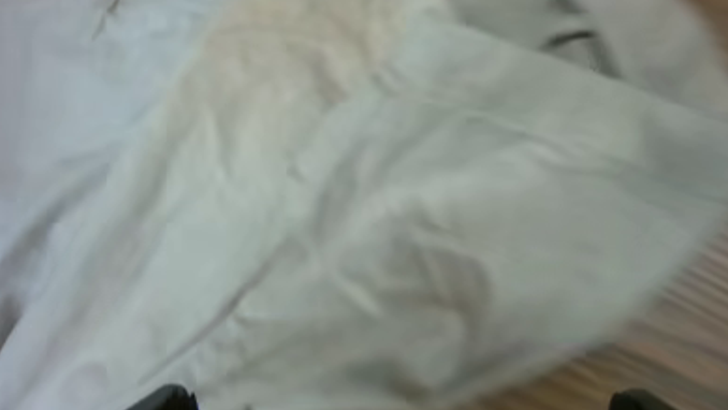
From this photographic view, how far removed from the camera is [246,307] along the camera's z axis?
11.06 inches

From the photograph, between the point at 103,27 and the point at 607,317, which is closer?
the point at 607,317

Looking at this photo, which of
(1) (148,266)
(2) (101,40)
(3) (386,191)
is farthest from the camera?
(2) (101,40)

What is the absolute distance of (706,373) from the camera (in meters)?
0.222

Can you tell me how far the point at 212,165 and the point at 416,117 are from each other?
101 mm

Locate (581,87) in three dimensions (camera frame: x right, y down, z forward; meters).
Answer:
(0.091, -0.049, 0.247)

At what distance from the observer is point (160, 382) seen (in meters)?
0.289

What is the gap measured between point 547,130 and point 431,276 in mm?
78

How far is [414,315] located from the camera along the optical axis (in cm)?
25.7

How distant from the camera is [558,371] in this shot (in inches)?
9.36

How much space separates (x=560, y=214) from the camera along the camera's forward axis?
0.244 metres

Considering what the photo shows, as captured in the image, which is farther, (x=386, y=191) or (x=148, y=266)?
(x=148, y=266)

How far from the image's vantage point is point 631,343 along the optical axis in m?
0.231

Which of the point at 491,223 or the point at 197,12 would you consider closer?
the point at 491,223

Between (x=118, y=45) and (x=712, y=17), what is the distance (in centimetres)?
27.9

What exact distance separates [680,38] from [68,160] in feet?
0.965

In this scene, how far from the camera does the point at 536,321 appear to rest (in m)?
0.242

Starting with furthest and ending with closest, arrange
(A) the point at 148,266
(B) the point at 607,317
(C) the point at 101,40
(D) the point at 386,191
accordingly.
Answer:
(C) the point at 101,40 > (A) the point at 148,266 > (D) the point at 386,191 > (B) the point at 607,317

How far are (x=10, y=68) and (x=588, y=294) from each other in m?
0.317

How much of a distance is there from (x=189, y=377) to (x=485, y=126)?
0.176 m

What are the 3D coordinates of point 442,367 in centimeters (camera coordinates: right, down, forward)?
(3.3, 6.8, 25.1)

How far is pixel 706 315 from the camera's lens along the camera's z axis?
22.4 centimetres

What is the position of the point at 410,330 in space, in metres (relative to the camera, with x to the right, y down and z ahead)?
(0.020, 0.053, 0.257)
